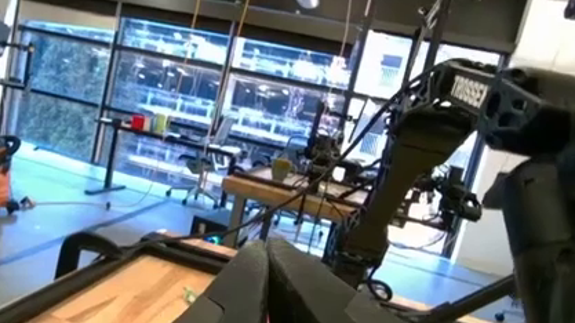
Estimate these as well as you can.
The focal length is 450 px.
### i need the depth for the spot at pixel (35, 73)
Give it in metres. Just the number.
4.65

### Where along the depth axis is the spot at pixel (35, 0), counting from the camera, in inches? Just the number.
182

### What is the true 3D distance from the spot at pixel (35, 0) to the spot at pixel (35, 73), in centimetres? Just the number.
80

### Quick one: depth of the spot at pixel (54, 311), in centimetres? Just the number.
50

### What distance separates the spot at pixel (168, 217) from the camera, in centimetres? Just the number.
382

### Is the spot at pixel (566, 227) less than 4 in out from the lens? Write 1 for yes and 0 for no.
0

